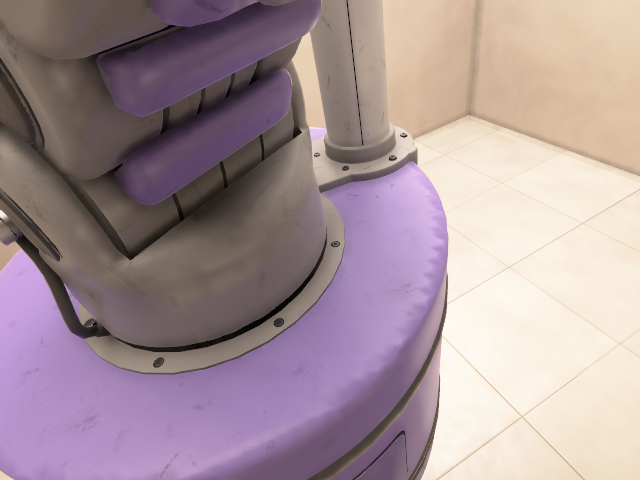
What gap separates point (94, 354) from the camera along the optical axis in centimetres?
20.2

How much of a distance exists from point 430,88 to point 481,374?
183.9cm

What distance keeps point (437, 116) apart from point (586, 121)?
0.867m

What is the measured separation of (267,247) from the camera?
176mm

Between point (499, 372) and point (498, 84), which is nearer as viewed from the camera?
point (499, 372)

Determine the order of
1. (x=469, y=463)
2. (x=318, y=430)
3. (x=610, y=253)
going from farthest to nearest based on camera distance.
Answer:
(x=610, y=253) > (x=469, y=463) > (x=318, y=430)

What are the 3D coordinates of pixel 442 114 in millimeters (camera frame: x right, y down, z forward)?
(851, -872, 2530)

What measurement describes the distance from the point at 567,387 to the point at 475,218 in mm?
876

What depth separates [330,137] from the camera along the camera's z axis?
0.297 m

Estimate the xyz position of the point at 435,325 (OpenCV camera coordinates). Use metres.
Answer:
(0.068, 0.050, 0.214)

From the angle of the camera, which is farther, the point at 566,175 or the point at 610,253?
the point at 566,175

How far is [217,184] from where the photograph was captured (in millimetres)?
179

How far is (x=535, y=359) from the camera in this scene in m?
1.237

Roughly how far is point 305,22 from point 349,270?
0.130 meters

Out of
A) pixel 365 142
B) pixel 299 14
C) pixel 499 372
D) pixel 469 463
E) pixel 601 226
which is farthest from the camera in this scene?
pixel 601 226

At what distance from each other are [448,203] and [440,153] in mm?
534

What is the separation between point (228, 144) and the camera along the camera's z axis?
0.155 m

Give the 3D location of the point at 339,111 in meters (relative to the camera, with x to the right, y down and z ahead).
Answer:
(0.015, -0.096, 0.271)

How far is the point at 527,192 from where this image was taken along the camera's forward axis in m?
1.890

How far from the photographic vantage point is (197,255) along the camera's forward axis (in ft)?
0.518

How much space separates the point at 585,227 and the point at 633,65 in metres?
0.771

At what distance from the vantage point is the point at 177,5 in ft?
0.220

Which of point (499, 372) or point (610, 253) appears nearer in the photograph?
point (499, 372)
